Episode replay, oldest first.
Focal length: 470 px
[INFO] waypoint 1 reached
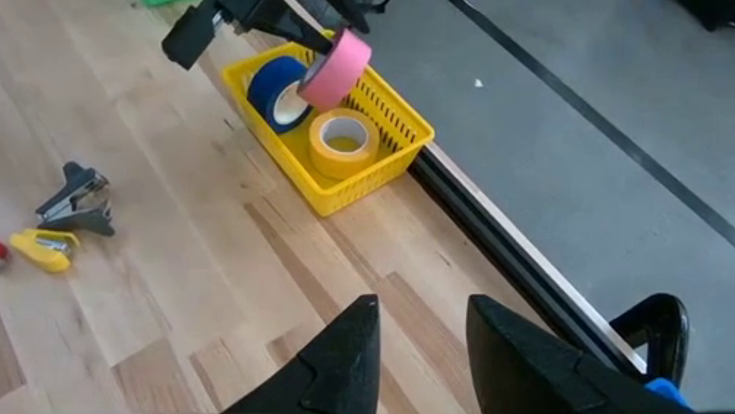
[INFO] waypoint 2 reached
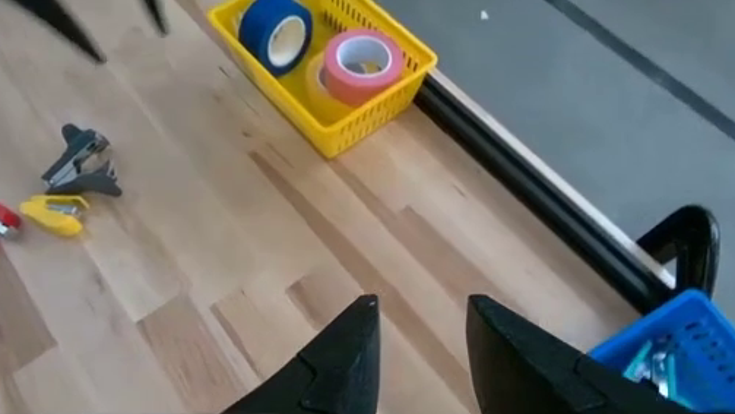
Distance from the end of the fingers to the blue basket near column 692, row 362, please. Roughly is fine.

Approximately 275 millimetres.

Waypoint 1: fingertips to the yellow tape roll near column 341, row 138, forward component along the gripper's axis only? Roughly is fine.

Approximately 325 millimetres.

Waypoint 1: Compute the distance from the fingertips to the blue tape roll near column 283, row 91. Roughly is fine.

Approximately 324 millimetres.

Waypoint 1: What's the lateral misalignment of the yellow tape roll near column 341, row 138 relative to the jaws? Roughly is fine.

Left by 50 millimetres.

